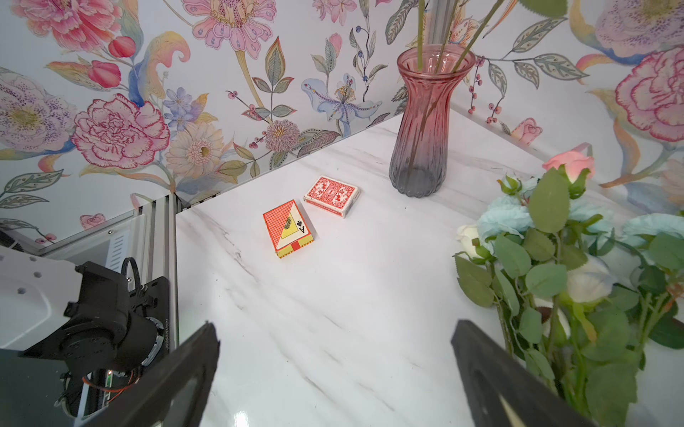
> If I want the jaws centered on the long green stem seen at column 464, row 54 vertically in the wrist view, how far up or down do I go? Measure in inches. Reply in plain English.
Approximately 4.4 inches up.
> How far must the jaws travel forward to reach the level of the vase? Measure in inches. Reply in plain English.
I'd say 12.5 inches.
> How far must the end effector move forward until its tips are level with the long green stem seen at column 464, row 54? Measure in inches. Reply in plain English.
That'd be 11.7 inches.
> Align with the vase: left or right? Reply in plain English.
Confirmed: right.
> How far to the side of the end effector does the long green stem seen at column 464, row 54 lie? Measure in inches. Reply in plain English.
6.6 inches to the right, more or less.
